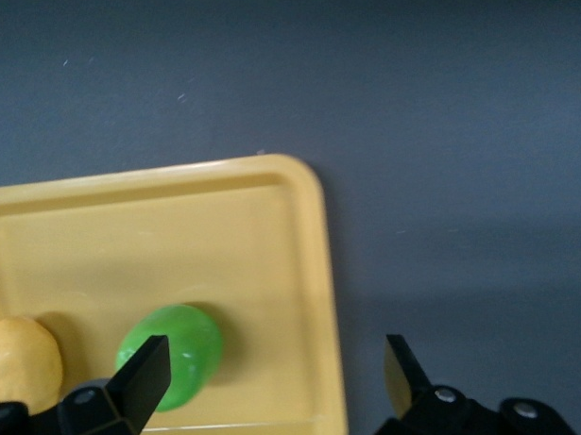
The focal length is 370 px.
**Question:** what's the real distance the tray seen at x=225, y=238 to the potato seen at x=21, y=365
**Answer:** Approx. 19.1 centimeters.

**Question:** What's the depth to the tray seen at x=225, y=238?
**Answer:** Approx. 31.6 centimeters.

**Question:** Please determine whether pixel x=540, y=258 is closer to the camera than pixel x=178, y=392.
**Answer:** No.

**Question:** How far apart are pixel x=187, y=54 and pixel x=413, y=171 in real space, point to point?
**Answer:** Approx. 20.9 centimeters.

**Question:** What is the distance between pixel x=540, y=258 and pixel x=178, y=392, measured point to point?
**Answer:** Approx. 30.2 centimeters.

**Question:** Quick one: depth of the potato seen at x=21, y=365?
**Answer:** Approx. 29.2 centimeters.

